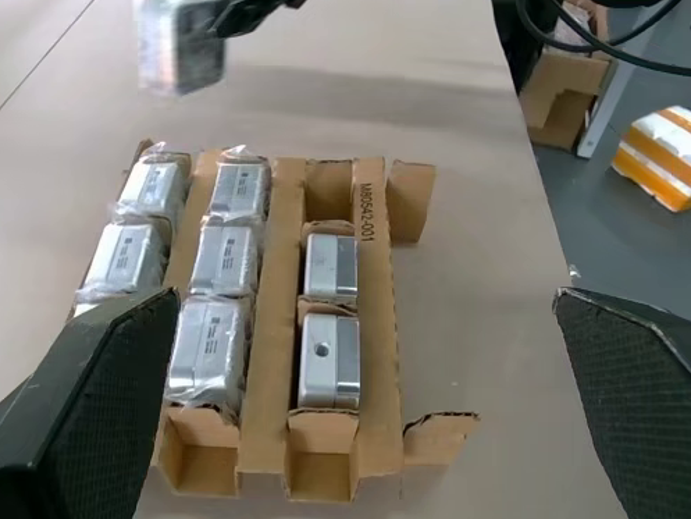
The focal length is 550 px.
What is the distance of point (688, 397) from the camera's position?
6.8 centimetres

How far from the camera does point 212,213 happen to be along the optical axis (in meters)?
0.248

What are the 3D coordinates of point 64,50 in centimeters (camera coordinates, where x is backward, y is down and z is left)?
(-42.3, -16.6, 22.2)

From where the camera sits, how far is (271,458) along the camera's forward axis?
0.190m

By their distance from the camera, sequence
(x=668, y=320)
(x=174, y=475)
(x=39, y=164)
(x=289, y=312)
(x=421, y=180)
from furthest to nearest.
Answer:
1. (x=39, y=164)
2. (x=421, y=180)
3. (x=289, y=312)
4. (x=174, y=475)
5. (x=668, y=320)

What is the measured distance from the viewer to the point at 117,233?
0.240 m

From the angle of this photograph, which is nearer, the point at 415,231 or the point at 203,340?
the point at 203,340

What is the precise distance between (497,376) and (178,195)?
0.173 metres

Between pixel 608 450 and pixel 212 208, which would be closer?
pixel 608 450

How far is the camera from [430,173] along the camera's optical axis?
281mm

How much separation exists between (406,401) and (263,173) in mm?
128

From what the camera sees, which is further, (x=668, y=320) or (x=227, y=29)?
(x=227, y=29)

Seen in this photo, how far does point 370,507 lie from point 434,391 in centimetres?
5.9

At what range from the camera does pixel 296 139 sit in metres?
0.363

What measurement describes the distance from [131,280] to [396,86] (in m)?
0.267

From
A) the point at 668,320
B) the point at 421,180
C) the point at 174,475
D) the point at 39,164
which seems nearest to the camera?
the point at 668,320

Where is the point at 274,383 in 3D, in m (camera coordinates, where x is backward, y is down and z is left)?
(-0.207, 0.047, 0.027)

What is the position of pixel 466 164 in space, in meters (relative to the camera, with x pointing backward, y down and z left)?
(-0.357, -0.060, -0.076)

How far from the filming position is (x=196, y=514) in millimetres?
199

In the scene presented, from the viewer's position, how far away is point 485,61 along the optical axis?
446 millimetres

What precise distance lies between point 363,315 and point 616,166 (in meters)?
1.534

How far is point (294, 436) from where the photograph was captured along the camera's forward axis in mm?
203

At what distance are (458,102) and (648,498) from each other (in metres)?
0.363
